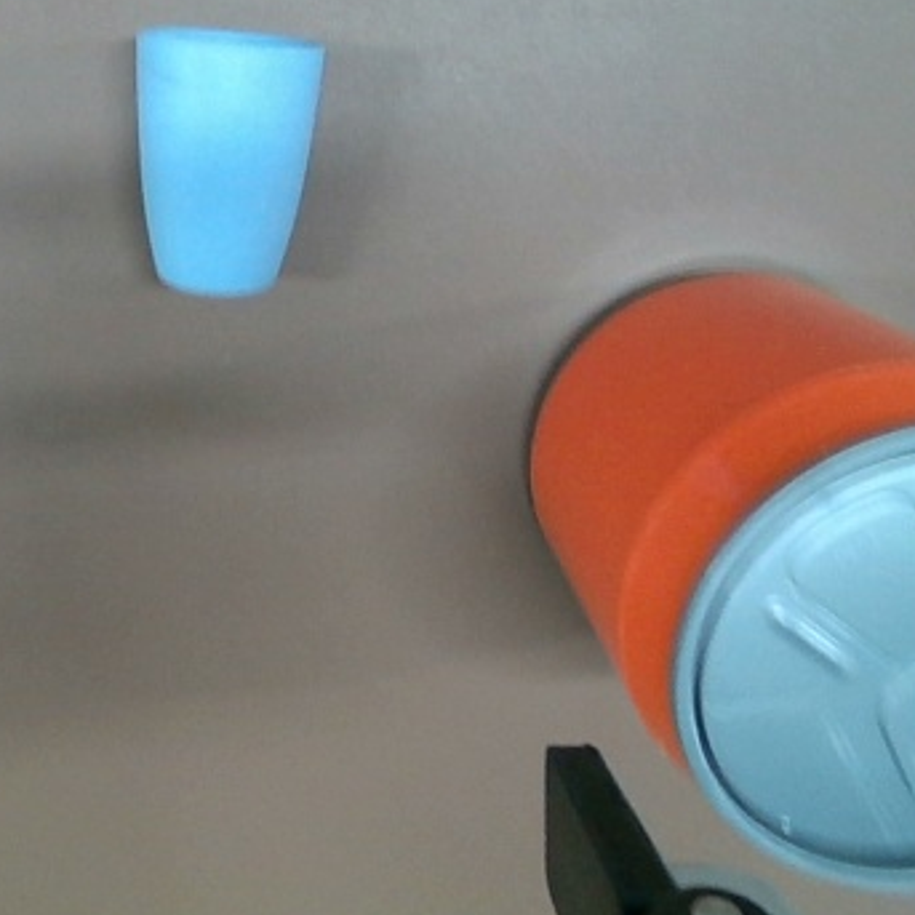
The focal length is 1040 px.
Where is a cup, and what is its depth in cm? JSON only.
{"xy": [225, 97], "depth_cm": 40.4}
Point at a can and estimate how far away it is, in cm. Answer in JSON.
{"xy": [857, 564], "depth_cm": 31.5}
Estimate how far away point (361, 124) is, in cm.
47.2
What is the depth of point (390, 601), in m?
0.541
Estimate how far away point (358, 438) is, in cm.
51.6
